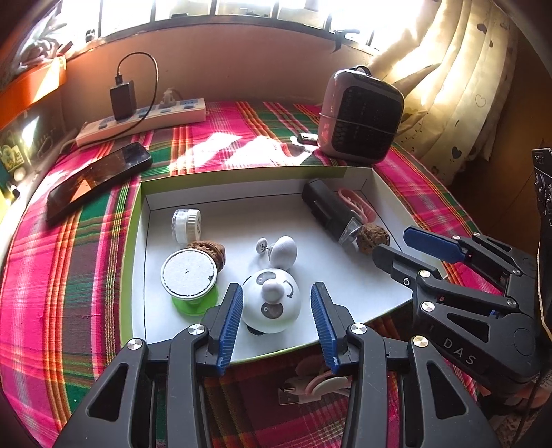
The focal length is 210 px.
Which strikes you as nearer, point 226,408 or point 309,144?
point 226,408

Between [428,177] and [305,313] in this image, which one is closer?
[305,313]

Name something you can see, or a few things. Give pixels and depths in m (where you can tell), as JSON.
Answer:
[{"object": "brown walnut", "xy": [373, 238], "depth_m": 0.167}, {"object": "pink cable", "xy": [311, 386]}, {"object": "white dome-shaped toy", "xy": [271, 300], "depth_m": 0.121}, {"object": "black phone", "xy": [97, 179], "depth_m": 0.179}, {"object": "white shallow box", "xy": [345, 286], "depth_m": 0.161}, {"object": "white power strip", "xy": [145, 121], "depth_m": 0.269}]

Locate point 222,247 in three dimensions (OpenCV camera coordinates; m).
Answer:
(-0.037, 0.009, 0.145)

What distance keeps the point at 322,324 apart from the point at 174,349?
64mm

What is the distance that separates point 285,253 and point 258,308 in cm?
4.4

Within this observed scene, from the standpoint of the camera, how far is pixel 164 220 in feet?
0.565

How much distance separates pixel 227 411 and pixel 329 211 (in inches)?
6.77

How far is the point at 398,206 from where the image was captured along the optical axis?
0.627 feet

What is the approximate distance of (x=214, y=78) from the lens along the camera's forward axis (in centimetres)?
37.5

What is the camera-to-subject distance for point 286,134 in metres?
0.320

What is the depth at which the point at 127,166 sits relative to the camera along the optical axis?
7.85 inches

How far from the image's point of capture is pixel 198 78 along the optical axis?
1.194ft

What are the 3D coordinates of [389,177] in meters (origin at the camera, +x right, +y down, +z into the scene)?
(0.179, -0.090, 0.292)

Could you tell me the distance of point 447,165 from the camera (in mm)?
631

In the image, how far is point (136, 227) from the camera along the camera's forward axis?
5.29 inches

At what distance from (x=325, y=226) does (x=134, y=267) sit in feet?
0.519

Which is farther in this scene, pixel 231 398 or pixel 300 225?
pixel 300 225
